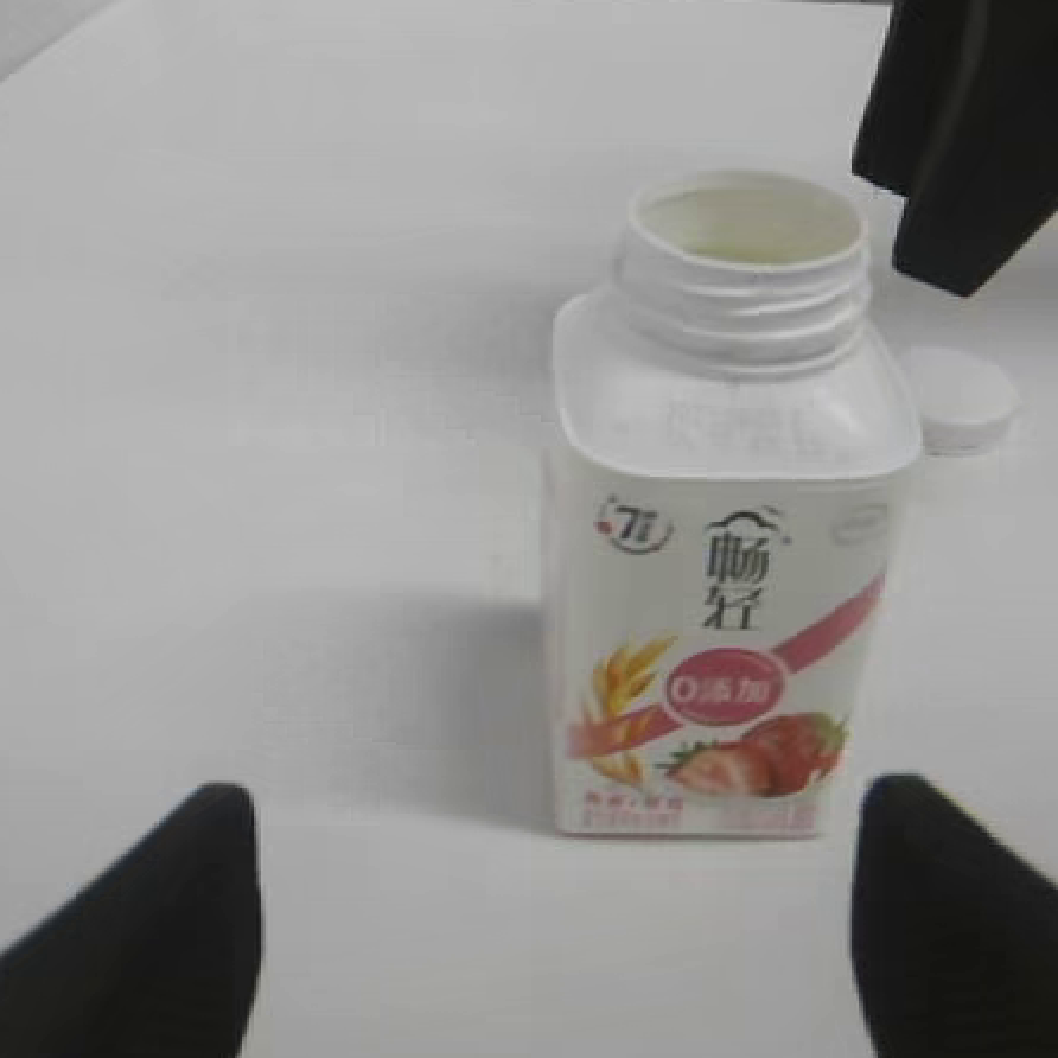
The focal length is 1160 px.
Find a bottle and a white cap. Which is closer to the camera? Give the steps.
Bottle: at (734, 451), depth ≈ 17.9 cm
White cap: at (966, 394), depth ≈ 35.3 cm
Comparison: 17.9 < 35.3
Closer to the camera: bottle
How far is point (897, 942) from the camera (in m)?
0.107
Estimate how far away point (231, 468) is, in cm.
32.4
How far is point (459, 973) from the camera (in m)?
0.215
